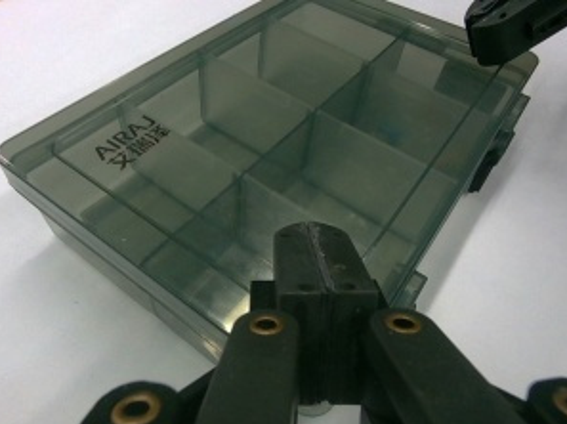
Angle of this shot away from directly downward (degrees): 39
